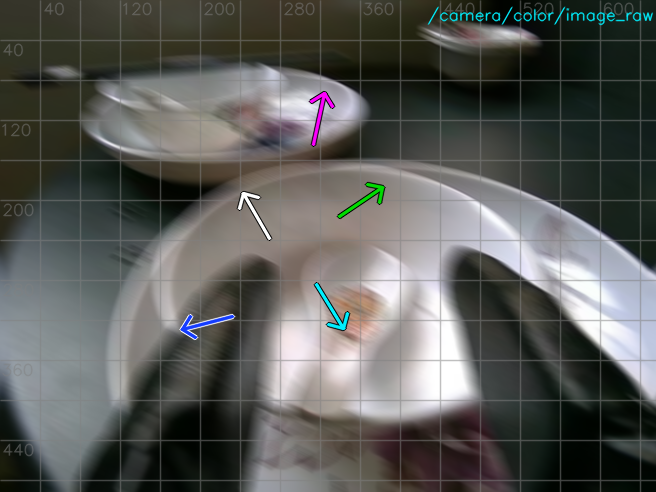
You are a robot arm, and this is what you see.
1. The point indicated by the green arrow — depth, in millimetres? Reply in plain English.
Looks like 199 mm.
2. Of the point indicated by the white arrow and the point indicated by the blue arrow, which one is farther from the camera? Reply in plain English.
The point indicated by the white arrow is farther.
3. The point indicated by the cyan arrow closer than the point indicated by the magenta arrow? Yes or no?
yes
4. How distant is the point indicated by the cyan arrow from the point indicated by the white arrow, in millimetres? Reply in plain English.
Just about 72 mm.
